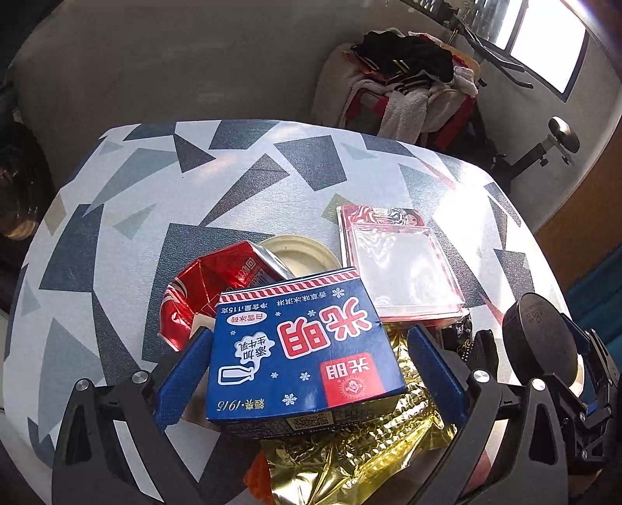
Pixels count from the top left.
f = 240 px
- Can the camera see the worktop right now? Return JSON.
- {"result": true}
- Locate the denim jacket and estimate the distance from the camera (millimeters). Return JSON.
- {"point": null, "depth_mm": null}
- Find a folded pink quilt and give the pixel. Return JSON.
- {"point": null}
